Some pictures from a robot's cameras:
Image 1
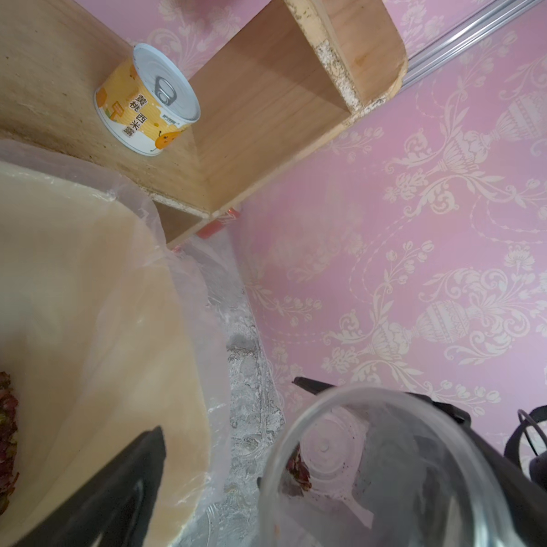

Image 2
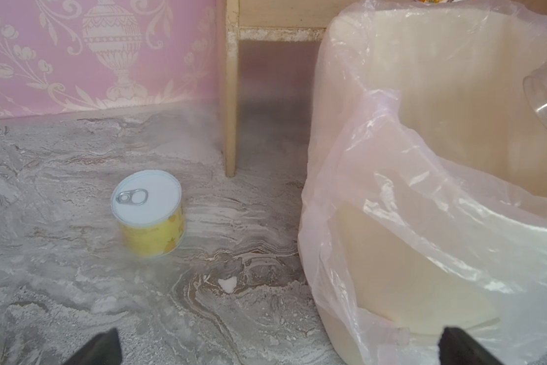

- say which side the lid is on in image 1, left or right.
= left
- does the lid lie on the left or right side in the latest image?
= left
